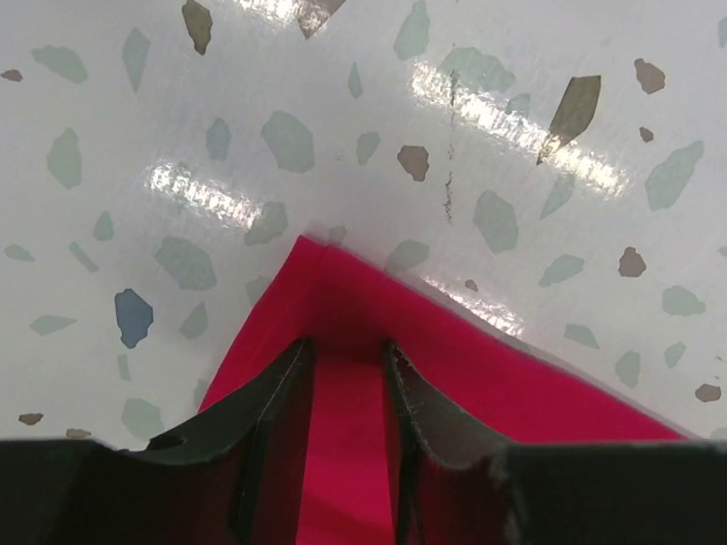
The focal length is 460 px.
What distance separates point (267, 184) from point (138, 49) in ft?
0.156

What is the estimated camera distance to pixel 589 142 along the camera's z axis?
0.130 m

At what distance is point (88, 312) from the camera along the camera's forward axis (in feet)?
0.491

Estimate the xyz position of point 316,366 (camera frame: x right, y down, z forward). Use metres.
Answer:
(-0.016, 0.032, 0.155)

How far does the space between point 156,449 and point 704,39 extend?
0.160m

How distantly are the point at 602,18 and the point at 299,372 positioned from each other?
122mm

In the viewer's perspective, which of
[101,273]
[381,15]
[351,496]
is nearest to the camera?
[381,15]

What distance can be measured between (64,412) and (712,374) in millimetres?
234

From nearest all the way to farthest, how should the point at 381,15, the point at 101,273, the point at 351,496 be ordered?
the point at 381,15
the point at 101,273
the point at 351,496

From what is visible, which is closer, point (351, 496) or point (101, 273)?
point (101, 273)

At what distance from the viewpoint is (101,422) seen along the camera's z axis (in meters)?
0.166

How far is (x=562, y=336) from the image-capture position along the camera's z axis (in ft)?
0.507

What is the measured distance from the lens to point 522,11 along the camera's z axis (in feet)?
0.386

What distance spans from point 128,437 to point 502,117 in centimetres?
17.0

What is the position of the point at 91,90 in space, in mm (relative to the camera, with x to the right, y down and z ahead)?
(-74, -50, 124)

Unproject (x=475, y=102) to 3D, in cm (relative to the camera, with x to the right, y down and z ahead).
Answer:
(3.1, -4.7, 12.6)

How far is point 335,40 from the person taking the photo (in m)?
0.120

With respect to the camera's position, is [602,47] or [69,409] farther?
[69,409]

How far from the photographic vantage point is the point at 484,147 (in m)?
0.131

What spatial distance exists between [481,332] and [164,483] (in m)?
0.123

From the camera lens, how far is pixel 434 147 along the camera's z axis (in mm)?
131

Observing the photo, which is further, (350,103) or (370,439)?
(370,439)

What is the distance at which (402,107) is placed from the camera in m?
0.127
